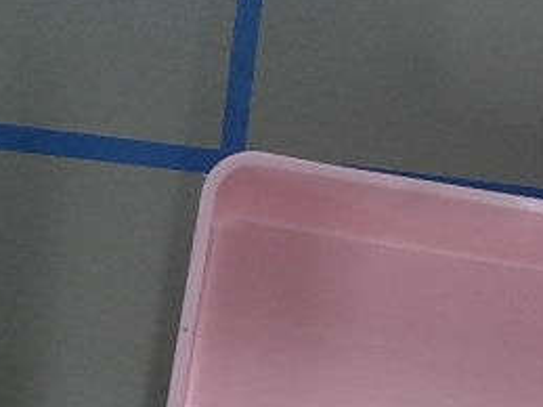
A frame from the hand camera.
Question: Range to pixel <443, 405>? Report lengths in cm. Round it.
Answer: 39 cm

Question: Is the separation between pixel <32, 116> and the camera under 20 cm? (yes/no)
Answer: no

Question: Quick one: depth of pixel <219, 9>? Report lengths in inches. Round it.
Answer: 16 in

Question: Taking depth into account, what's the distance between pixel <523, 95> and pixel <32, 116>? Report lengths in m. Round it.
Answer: 0.20 m

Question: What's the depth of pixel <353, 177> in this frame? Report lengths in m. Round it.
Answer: 0.29 m

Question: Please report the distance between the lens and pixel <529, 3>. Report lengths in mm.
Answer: 411 mm

